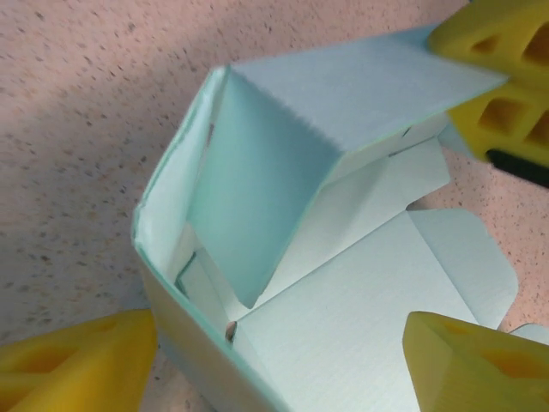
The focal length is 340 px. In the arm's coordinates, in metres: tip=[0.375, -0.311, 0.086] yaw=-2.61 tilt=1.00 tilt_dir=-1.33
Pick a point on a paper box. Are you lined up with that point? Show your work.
Paper box: pixel (275, 227)
Going straight down, the gripper lands at: (215, 344)
Offset right in the image ~ -0.015 m (measured parallel to the ground, though from here the point appears right of the landing spot)
Offset up in the image ~ 0.017 m
Image right, in the arm's axes = (cos(yaw), sin(yaw)) = (cos(-2.61), sin(-2.61)) = (-0.862, -0.507)
Image up, in the arm's axes = (-sin(yaw), cos(yaw)) = (0.507, -0.862)
Move = offset right * image right + offset up * image up = -0.015 * (-0.862, -0.507) + 0.017 * (0.507, -0.862) = (0.022, -0.007) m
Goal = tip + move = (0.375, -0.311) + (0.022, -0.007) = (0.397, -0.318) m
Length of the move = sqrt(0.022**2 + (-0.007)**2) = 0.023 m
Lined up (within 0.02 m)? 0.023 >= 0.02, so no
